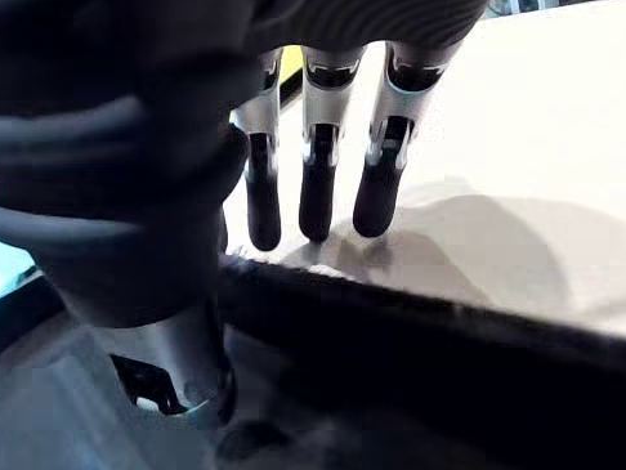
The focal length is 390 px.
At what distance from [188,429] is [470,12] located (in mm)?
114

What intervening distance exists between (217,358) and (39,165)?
51 millimetres

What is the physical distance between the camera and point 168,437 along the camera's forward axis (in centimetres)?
10.4

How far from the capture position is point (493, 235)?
0.111 m

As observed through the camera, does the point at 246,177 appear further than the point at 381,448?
Yes

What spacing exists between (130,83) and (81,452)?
123 millimetres

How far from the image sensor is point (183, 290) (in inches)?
2.45

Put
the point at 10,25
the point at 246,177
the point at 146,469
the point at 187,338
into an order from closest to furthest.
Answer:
the point at 10,25
the point at 187,338
the point at 146,469
the point at 246,177

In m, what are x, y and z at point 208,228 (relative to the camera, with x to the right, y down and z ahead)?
(-0.016, -0.001, 0.059)

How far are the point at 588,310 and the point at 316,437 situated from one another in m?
0.060

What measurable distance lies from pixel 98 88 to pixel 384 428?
7.8cm

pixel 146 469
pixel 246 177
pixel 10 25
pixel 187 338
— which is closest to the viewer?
pixel 10 25

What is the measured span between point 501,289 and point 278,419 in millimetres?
60

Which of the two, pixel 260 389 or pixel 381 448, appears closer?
pixel 381 448

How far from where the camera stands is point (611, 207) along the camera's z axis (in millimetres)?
98

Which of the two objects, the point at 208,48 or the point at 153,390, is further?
the point at 153,390

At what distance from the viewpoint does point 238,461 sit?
0.290 feet

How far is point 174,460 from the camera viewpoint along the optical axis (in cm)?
9.6

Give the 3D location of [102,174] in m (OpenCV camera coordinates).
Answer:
(-0.025, -0.007, 0.045)

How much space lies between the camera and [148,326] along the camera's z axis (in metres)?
0.063

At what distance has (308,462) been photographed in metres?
0.081

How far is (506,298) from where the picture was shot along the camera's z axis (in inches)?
3.51

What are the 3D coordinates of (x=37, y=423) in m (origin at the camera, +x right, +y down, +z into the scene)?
(-0.103, 0.071, 0.133)
